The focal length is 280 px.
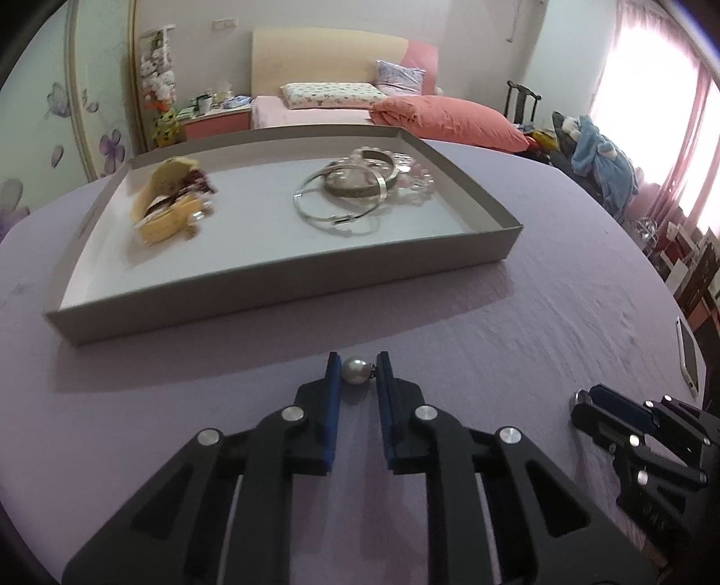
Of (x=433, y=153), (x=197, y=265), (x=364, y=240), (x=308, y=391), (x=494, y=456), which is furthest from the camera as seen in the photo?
(x=433, y=153)

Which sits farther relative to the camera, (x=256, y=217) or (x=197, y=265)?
(x=256, y=217)

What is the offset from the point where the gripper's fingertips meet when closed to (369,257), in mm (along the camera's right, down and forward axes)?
(6, -53, 9)

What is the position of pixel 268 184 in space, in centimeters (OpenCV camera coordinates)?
(-8.1, -9.7, 22.4)

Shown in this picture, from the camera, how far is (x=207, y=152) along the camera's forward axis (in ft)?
0.754

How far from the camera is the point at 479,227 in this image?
0.693 ft

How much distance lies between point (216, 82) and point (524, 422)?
2258 millimetres

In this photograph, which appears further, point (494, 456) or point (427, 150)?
point (427, 150)

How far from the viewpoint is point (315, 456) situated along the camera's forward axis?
66 mm

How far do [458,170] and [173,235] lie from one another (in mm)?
248

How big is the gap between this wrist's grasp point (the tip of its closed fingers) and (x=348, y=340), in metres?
0.015

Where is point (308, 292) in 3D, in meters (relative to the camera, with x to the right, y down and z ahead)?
(-0.027, -0.001, 0.145)

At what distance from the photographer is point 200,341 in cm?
12.6

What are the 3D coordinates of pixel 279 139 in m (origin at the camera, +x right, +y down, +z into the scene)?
(-0.085, -0.166, 0.255)

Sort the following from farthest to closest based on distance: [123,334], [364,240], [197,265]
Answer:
1. [364,240]
2. [197,265]
3. [123,334]

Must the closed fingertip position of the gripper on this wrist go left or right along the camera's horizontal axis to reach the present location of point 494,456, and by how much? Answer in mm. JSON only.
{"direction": "right", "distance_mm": 39}

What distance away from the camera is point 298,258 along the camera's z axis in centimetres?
12.2

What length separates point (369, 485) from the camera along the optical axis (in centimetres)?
9.5

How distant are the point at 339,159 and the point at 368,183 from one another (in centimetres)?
7.9

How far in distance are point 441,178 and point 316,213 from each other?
0.133 metres

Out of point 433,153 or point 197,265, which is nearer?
point 197,265

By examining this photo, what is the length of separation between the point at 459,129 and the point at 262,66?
144.0cm

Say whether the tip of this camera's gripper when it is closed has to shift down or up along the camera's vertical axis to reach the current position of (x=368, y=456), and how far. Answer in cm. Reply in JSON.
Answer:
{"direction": "down", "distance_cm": 3.5}

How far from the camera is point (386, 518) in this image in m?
0.086

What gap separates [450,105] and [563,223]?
1076 mm

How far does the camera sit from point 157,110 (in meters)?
1.160

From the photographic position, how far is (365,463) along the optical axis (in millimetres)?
102
